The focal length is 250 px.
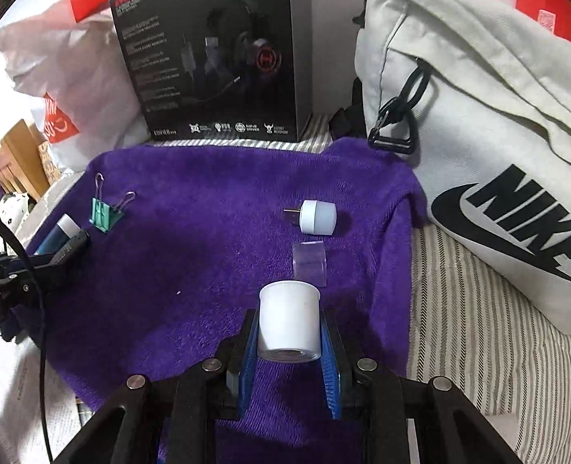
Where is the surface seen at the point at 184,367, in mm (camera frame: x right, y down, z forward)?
(-59, 77, 121)

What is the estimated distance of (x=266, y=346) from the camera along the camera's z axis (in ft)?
0.311

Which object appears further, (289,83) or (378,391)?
(289,83)

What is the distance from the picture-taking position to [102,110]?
23.2 centimetres

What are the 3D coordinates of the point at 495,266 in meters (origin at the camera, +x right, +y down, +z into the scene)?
(0.158, 0.022, 0.138)

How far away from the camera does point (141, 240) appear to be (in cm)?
18.4

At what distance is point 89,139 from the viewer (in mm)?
245

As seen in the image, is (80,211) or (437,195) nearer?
(437,195)

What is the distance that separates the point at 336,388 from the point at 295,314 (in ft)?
0.125

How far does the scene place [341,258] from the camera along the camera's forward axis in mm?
161

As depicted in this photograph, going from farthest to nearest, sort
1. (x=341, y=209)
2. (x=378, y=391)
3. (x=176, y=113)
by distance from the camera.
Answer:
(x=176, y=113) → (x=341, y=209) → (x=378, y=391)

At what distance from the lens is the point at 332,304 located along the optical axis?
0.141 metres

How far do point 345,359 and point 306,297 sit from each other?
36 millimetres

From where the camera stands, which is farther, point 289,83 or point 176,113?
point 176,113

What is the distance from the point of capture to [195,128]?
28.0 cm

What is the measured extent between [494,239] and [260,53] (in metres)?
0.246

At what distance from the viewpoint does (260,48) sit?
7.39 inches

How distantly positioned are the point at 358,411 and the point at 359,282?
0.095 m

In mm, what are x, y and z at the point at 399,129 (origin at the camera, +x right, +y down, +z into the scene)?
(72, -67, 140)

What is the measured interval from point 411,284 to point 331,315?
45mm

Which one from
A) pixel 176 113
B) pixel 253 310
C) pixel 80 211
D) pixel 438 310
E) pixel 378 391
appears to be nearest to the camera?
pixel 378 391

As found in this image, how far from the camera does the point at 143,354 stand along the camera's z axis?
0.125m

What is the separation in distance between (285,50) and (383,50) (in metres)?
0.101
